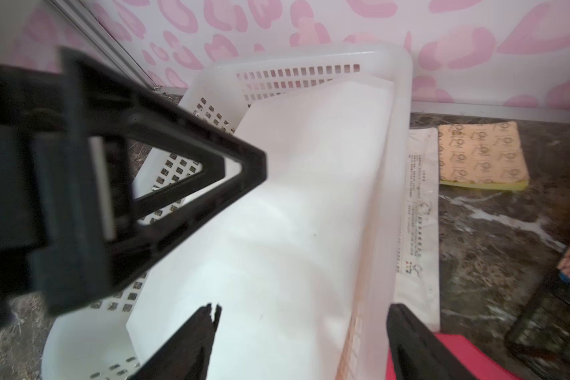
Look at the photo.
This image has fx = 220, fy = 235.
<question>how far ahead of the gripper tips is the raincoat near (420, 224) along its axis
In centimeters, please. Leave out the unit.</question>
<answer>13.5</answer>
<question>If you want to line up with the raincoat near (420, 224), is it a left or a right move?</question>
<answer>right</answer>
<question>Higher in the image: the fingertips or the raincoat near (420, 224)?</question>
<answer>the raincoat near (420, 224)</answer>
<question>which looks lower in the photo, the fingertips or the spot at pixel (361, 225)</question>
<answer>the fingertips</answer>
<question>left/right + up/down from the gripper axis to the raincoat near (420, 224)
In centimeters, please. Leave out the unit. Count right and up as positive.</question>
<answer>[12.9, -4.7]</answer>
